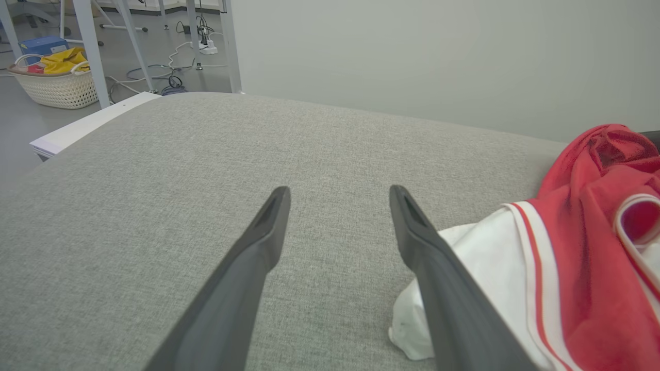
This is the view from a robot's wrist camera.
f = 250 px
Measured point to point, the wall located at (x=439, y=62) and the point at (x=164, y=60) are 159.9 centimetres apart.
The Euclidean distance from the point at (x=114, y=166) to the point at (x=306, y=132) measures 19.4 centimetres.
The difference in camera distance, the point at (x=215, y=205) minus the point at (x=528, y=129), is -37.6 centimetres.
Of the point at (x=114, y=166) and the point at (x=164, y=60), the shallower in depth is the point at (x=114, y=166).
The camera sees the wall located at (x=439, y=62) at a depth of 52.6 centimetres.
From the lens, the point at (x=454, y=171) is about 25.9 centimetres away.
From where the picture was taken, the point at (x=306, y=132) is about 29.7 centimetres away.
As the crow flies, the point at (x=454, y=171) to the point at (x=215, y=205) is 23.0 centimetres.
